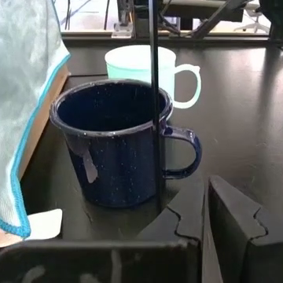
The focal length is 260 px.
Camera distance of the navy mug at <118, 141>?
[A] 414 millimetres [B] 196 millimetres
B
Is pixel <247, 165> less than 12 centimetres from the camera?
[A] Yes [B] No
B
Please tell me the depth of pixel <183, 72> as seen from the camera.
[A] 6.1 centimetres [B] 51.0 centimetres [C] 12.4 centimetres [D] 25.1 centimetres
B
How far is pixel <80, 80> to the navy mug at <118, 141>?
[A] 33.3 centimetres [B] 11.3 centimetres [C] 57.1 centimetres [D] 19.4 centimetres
A
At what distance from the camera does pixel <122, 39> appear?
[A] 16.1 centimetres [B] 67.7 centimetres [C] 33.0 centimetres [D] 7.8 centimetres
B
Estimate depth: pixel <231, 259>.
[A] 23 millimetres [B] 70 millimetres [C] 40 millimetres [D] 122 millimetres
B
